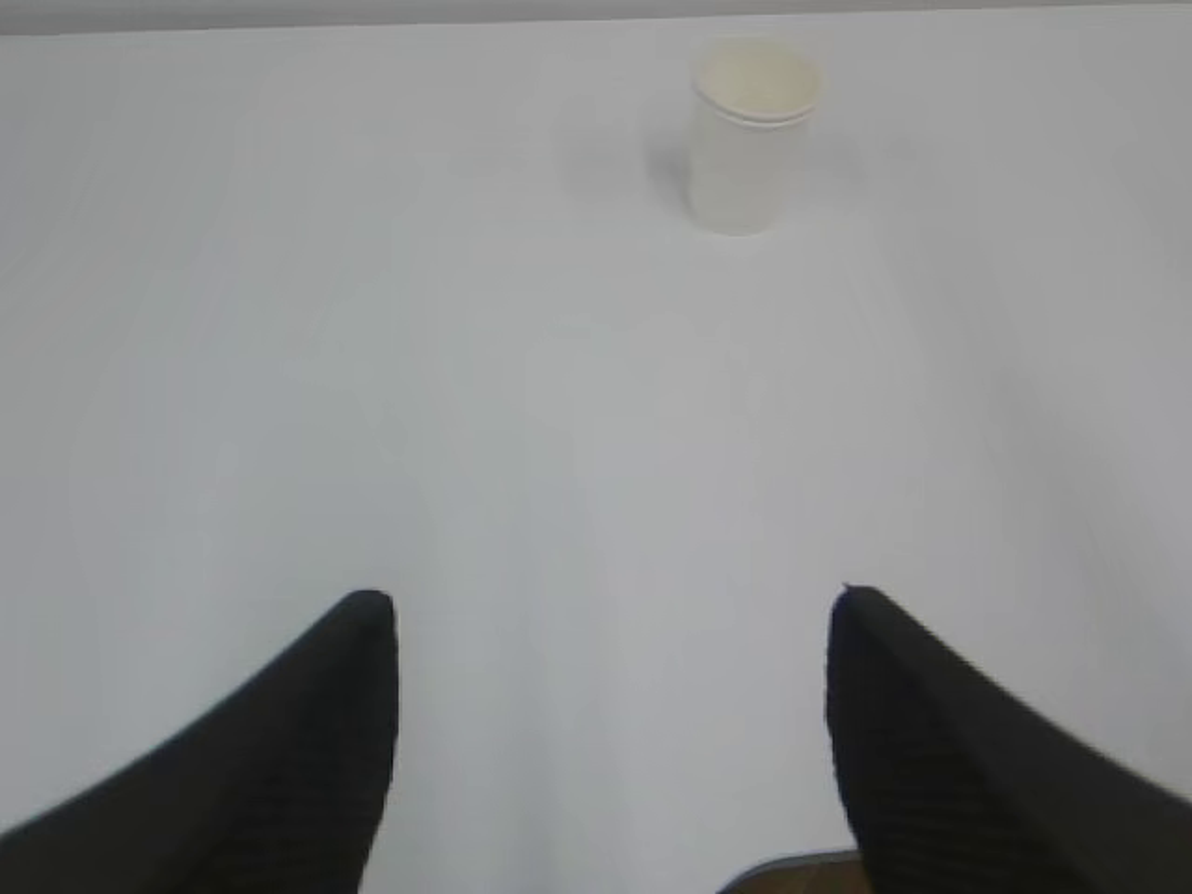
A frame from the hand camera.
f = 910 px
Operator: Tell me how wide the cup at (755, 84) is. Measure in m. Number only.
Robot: 0.057
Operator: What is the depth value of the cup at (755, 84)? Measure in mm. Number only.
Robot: 511
